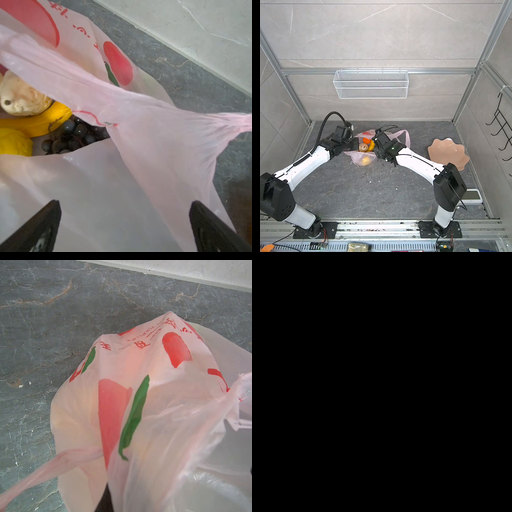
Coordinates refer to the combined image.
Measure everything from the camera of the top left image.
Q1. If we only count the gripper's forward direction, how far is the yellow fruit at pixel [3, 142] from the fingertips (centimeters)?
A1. 9.1

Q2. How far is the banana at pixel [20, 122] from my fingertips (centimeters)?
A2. 19.3

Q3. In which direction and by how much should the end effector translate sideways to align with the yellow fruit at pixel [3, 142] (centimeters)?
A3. 15.3 to the left

